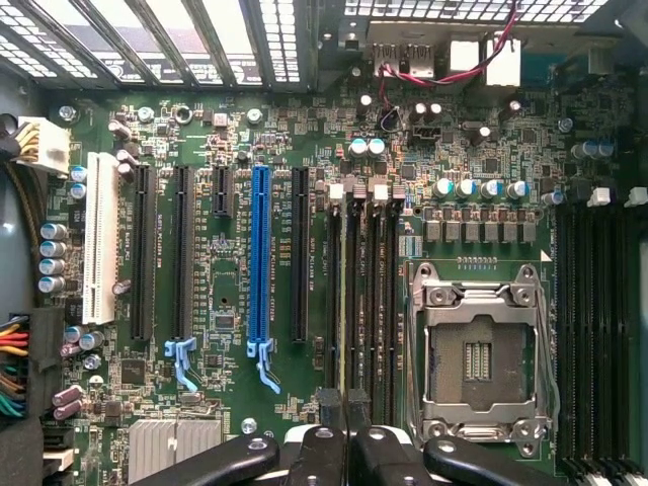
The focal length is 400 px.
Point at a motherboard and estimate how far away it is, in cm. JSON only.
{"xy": [273, 248], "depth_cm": 21.2}
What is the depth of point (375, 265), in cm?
21.1
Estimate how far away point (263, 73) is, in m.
0.19
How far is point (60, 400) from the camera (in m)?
0.20
